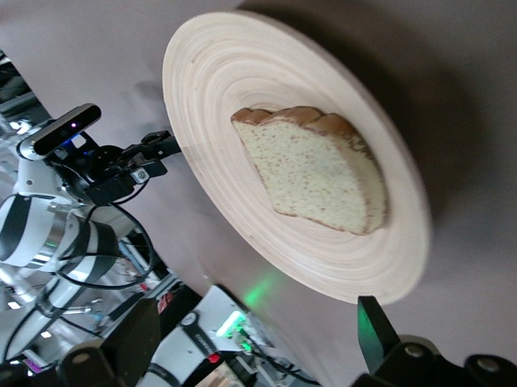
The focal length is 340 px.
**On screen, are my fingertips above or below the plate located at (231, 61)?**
below

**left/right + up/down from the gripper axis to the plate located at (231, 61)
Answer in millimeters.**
left 28, up 142

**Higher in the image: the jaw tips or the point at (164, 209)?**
the point at (164, 209)

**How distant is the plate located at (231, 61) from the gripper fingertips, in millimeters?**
191

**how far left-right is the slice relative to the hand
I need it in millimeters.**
right 38

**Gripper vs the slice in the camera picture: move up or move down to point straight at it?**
up

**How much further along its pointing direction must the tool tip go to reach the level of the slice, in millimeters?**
93

